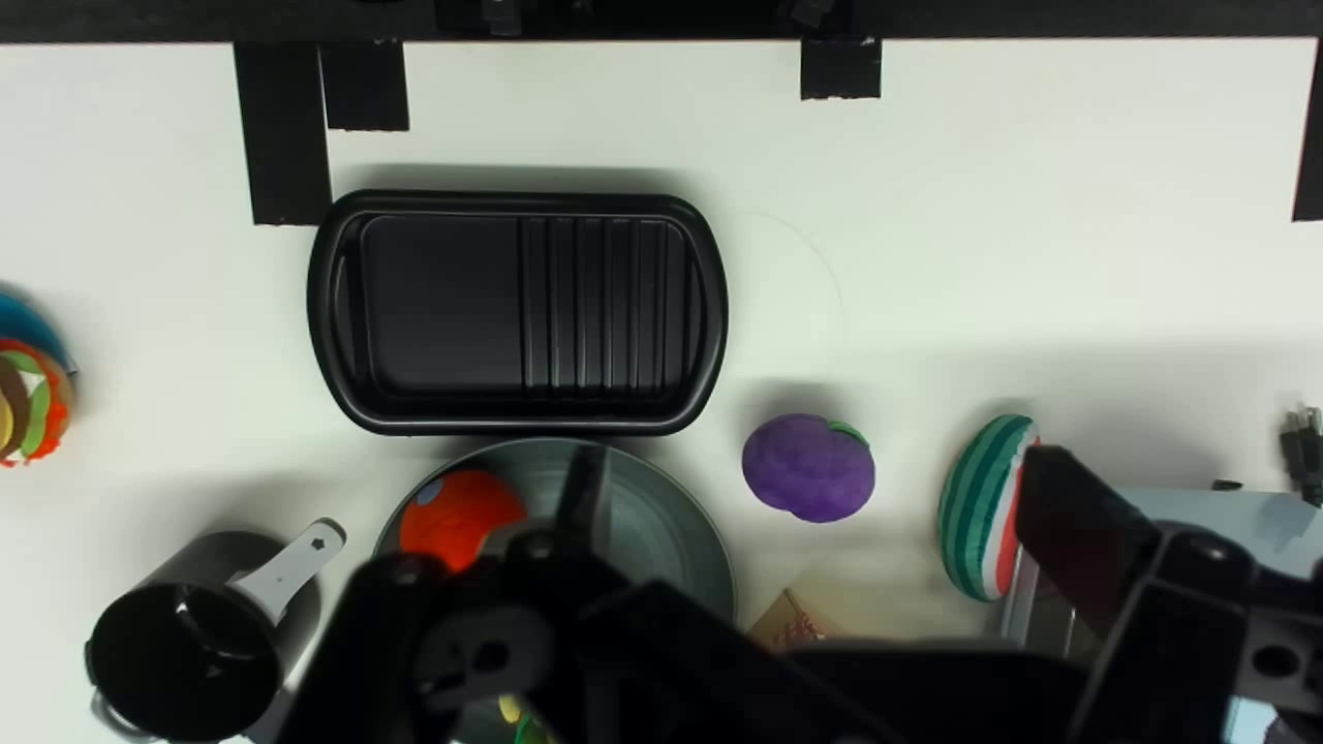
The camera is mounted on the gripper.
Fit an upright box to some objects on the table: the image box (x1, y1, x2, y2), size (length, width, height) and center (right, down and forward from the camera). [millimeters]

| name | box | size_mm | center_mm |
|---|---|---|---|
| purple plush toy | [742, 414, 875, 523] | [76, 61, 62] | [92, 56, 497] |
| black rectangular tray | [308, 191, 728, 435] | [252, 150, 26] | [-89, -37, 486] |

